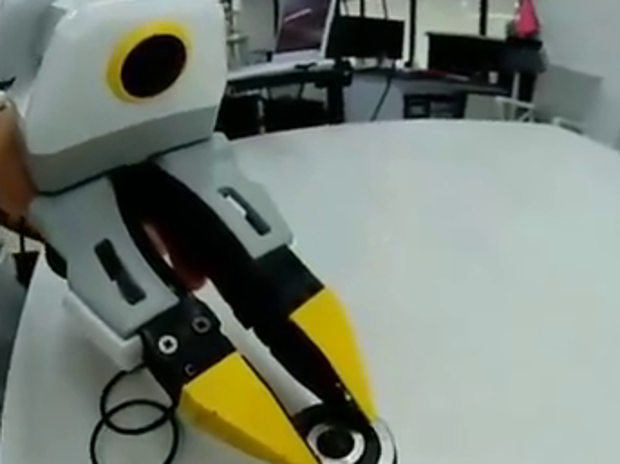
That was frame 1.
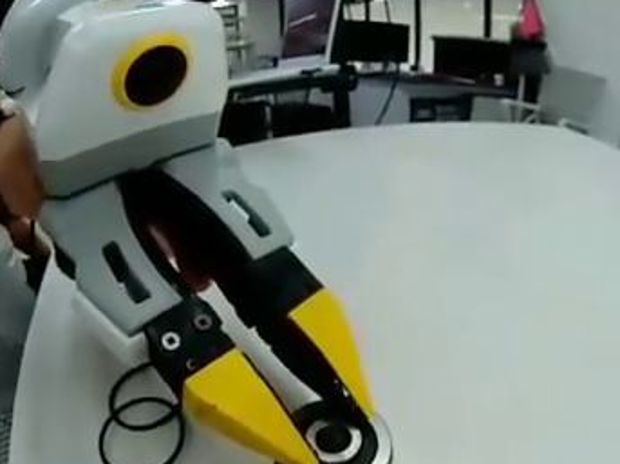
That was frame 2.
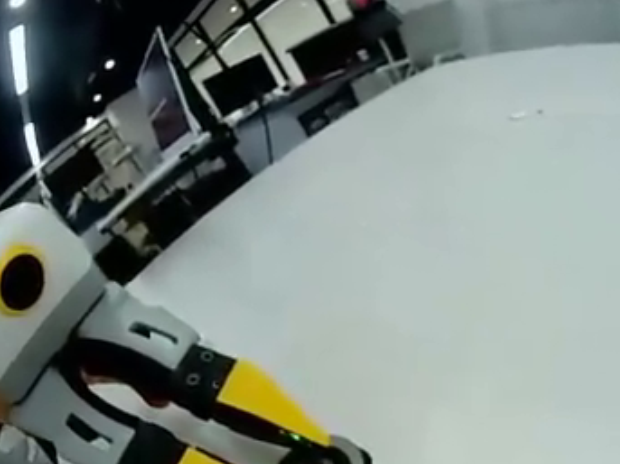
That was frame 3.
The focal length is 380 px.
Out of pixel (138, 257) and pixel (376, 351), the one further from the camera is pixel (138, 257).
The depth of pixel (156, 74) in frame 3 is 707 mm.
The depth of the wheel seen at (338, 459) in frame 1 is 108 mm.
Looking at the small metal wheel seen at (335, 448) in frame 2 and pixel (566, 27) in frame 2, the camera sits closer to the small metal wheel seen at (335, 448) in frame 2.
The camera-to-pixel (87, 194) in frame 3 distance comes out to 3465 mm.
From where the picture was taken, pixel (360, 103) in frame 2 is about 2098 mm away.
